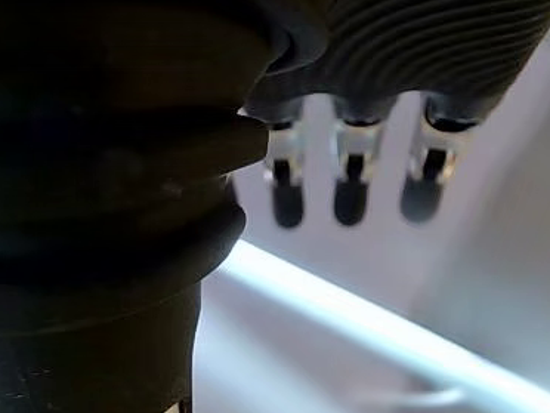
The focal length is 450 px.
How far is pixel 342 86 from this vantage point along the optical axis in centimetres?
8.4

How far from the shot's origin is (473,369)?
67.2 centimetres

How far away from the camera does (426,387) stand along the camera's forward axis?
2.230ft

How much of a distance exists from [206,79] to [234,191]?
17mm

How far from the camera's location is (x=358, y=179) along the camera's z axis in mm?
156

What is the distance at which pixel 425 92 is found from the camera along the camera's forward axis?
90 mm

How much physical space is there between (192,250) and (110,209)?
1.0cm

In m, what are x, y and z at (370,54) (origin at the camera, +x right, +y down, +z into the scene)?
(0.015, -0.024, 0.076)

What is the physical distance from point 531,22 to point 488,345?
72.9 centimetres

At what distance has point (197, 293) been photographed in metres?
0.056

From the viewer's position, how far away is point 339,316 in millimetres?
790

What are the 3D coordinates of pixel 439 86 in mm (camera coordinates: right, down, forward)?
(29, -21, 83)

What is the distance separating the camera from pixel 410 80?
8.1 centimetres

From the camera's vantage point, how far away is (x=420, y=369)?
0.697 meters

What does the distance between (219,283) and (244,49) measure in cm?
88.2

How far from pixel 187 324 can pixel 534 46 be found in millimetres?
75

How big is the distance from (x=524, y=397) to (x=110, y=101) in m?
0.761

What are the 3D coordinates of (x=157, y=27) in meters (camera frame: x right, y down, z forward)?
(-0.011, -0.016, 0.044)
